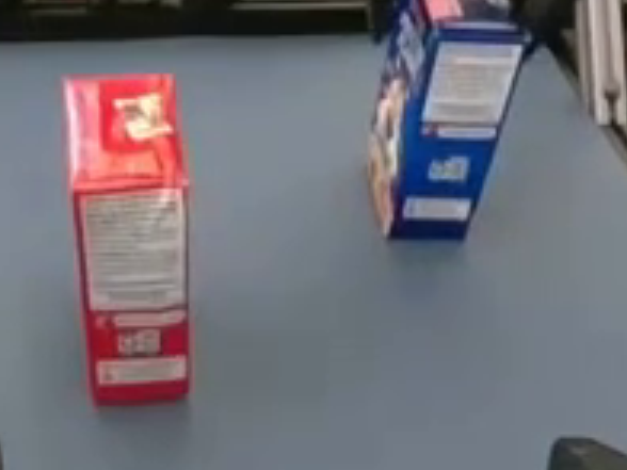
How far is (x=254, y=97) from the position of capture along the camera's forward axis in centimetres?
61.6

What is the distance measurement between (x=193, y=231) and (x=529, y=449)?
0.629ft

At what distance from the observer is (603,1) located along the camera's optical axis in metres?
0.655

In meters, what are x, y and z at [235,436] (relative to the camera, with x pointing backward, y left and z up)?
(-0.426, 0.033, -0.084)

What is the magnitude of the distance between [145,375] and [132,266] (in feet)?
0.209

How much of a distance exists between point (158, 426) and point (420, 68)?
7.81 inches

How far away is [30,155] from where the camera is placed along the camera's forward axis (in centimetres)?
54.9

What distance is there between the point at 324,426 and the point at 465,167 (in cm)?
14.9

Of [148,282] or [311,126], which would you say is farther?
[311,126]

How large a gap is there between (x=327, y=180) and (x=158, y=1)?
0.574 feet

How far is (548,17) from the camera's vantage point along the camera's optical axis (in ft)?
1.544

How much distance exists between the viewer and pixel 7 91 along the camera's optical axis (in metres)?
0.590

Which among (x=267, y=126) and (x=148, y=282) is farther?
(x=267, y=126)

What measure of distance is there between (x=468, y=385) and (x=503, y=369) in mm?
20

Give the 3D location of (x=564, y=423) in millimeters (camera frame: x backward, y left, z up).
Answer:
(-457, -106, -82)

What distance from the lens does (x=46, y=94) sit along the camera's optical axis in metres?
0.592

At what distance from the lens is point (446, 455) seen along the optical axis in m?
0.435

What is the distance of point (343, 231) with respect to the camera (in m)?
0.535

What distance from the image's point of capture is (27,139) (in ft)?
1.833

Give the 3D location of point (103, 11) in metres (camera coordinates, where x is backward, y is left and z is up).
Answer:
(-0.638, 0.131, 0.138)
